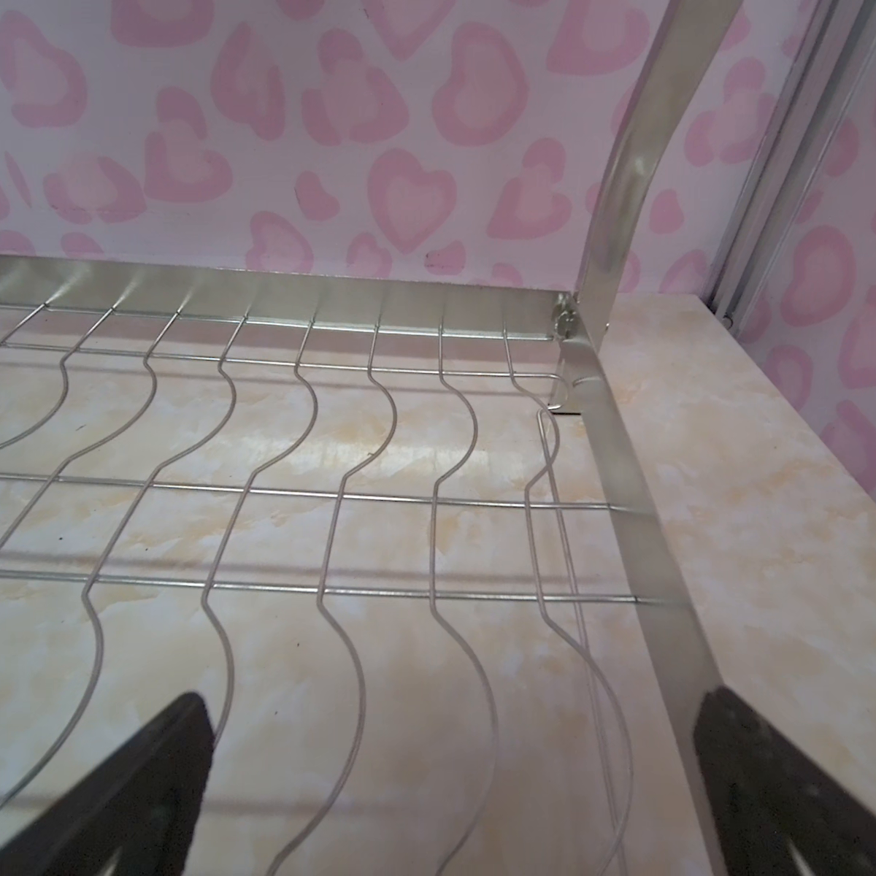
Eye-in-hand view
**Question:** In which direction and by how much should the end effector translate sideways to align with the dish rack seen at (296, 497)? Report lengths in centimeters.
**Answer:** Left by 7.9 cm.

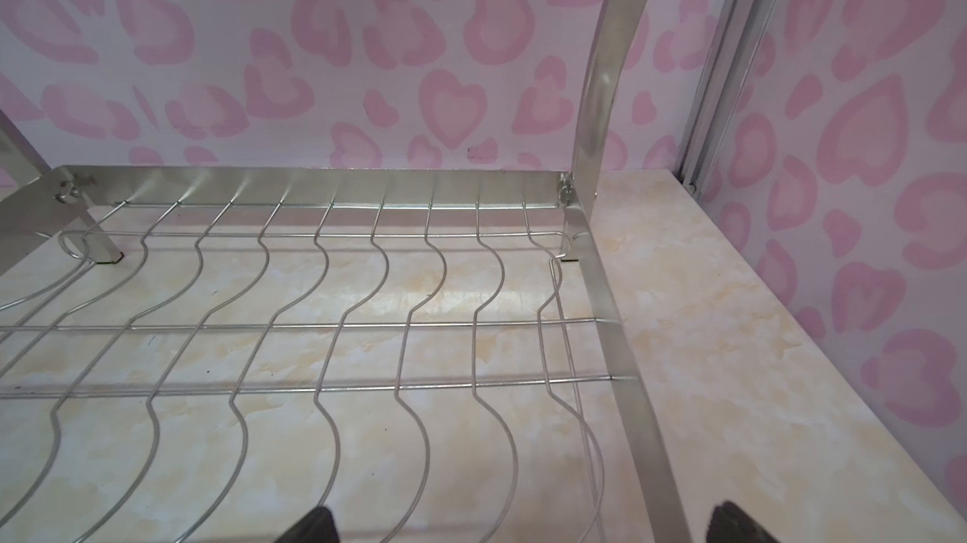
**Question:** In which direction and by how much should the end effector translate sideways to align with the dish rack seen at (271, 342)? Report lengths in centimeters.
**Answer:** Left by 17.1 cm.

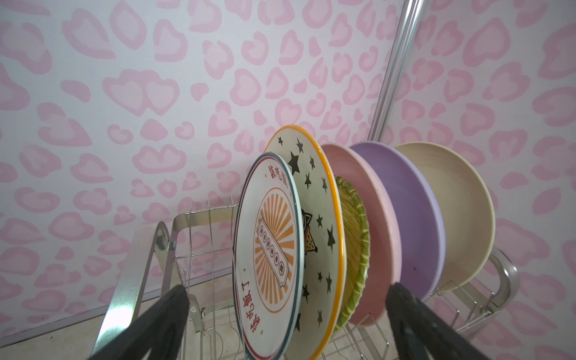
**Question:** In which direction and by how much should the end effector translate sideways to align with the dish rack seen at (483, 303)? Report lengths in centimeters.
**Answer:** Right by 22.5 cm.

